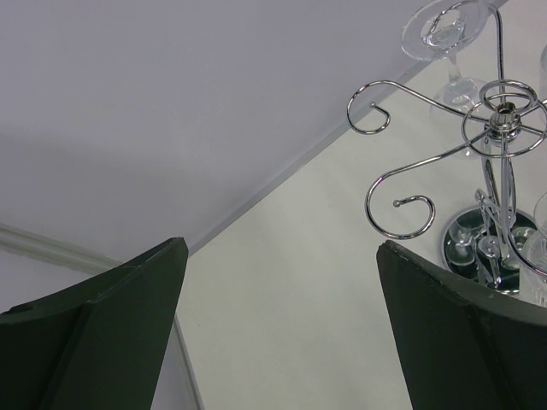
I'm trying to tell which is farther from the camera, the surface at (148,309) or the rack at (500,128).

The rack at (500,128)

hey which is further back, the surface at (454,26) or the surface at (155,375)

The surface at (454,26)

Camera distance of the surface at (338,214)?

64.7 centimetres

